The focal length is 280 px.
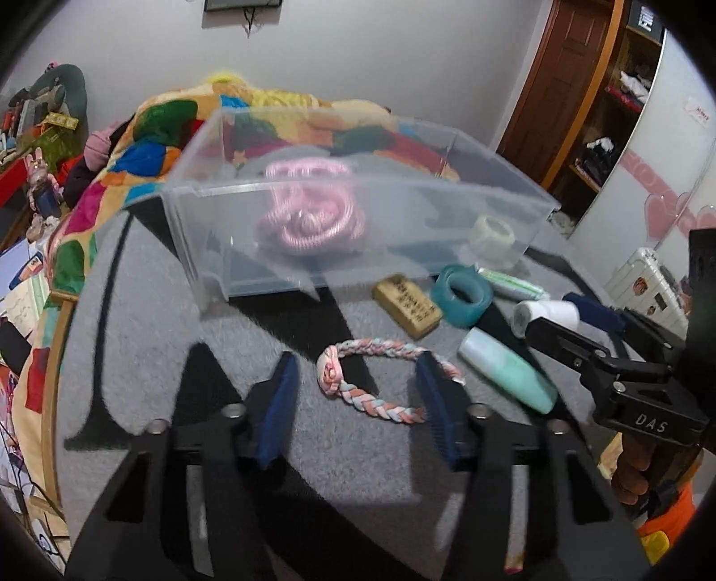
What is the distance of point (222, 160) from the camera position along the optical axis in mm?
195

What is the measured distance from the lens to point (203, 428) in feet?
0.22

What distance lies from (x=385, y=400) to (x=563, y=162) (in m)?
1.46

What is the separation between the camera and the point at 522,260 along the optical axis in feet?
0.76

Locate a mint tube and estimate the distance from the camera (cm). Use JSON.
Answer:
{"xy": [505, 363], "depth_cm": 13.2}

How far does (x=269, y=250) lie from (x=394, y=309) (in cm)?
7.6

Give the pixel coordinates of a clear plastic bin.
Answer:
(214, 209)

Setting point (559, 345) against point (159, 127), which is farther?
point (159, 127)

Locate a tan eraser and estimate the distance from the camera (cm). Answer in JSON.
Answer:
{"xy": [408, 304], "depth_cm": 15.4}

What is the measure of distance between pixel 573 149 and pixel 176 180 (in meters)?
1.52

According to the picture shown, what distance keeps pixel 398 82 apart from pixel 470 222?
1.81 m

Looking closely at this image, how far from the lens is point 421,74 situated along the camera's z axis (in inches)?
54.26

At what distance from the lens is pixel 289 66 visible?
112.2 cm

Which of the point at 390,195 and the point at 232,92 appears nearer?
the point at 390,195

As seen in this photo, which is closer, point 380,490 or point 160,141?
point 380,490

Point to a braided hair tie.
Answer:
(381, 385)

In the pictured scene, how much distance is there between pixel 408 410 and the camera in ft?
0.39

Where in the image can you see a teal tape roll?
(462, 295)

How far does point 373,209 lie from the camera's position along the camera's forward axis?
5.04 inches

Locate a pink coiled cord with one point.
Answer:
(309, 209)

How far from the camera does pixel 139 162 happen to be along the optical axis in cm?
38.0

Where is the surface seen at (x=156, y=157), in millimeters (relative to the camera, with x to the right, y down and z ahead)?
(-413, -271, 401)

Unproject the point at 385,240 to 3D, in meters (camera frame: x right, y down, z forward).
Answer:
(0.015, -0.027, 0.147)
